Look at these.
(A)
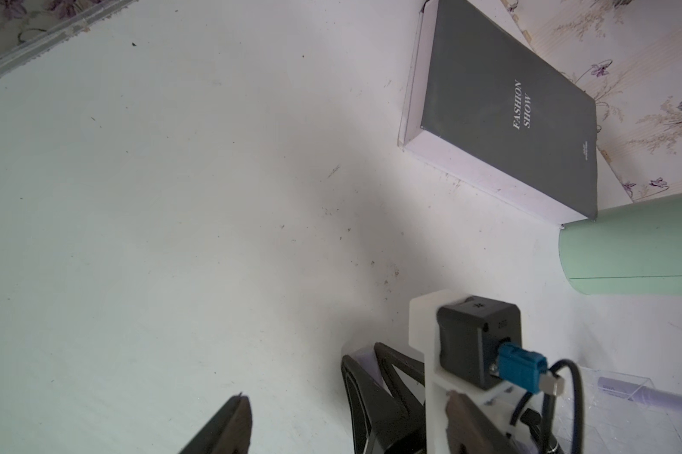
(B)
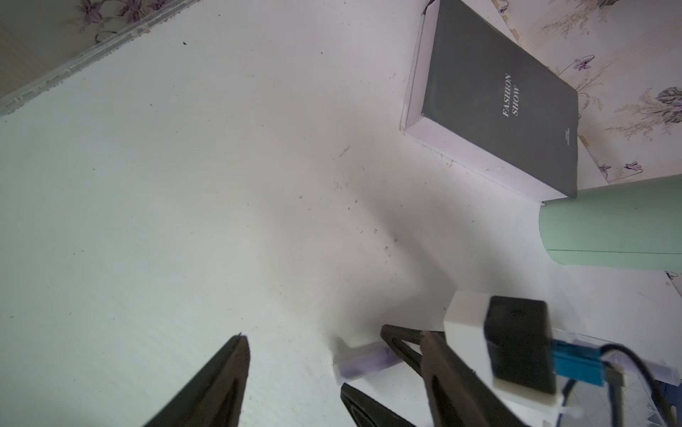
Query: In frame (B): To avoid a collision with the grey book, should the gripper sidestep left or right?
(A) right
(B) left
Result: (B) left
